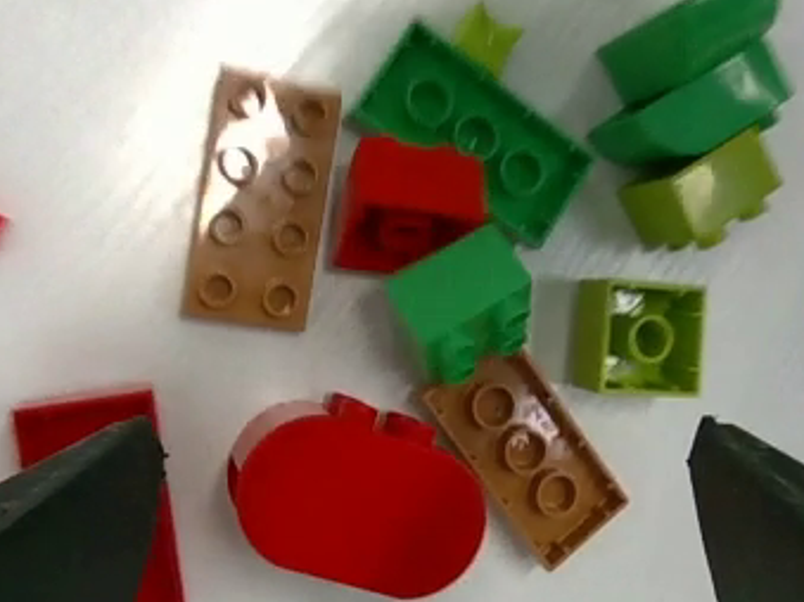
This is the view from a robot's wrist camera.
Hooking the green brick at (636, 328) and towing it rightward across the picture would take it which way, away from the centre or toward the centre? away from the centre
Sweeping across the image from its right edge, which of the green lego at (432, 95) or the green brick at (636, 328) would the gripper draw level with first? the green brick
Using top-left origin pixel coordinates, which of the red lego at (411, 202) or the green lego at (432, 95) has the maximum vertical coordinate? the red lego
After applying np.flipud to the image, which would appear lower, the green brick at (636, 328) or the green lego at (432, 95)? the green lego
